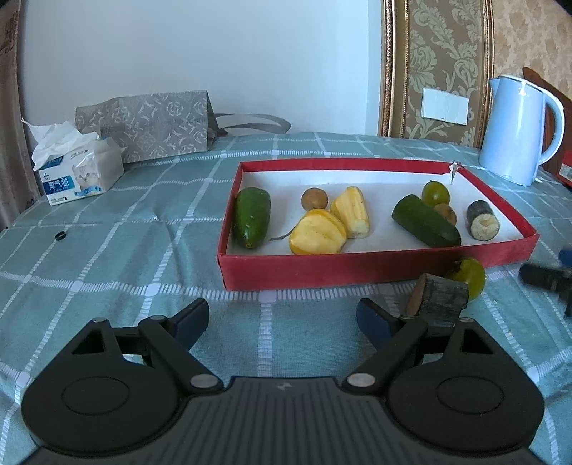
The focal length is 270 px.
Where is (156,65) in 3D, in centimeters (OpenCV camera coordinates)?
(-37.4, -50.7, 60.0)

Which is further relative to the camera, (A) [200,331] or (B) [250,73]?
(B) [250,73]

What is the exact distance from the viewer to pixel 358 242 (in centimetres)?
23.7

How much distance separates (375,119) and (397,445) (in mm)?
760

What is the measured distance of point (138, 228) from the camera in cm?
26.2

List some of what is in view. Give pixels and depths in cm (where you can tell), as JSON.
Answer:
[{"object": "grey bag", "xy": [146, 123], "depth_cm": 42.1}, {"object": "green-yellow fruit", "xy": [471, 277], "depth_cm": 15.7}, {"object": "red tray", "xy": [357, 267], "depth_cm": 18.0}, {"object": "small black ring", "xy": [60, 235]}, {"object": "pale blue kettle", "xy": [518, 130]}, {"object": "brown round fruit", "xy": [446, 213], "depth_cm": 23.5}]

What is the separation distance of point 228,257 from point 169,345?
98 mm

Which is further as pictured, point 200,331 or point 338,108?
point 338,108

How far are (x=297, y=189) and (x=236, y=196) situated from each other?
0.091 m

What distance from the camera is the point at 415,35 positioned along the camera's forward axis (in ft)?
1.646

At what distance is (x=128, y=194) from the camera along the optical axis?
0.338 metres

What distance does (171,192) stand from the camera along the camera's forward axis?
13.23 inches

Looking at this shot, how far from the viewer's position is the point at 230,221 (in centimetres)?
22.1

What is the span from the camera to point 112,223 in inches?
10.80

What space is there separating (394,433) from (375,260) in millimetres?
144

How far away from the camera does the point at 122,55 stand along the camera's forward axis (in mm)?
559

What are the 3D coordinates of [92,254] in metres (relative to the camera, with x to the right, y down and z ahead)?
(-0.199, 0.016, 0.226)

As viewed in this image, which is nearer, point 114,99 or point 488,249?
point 488,249
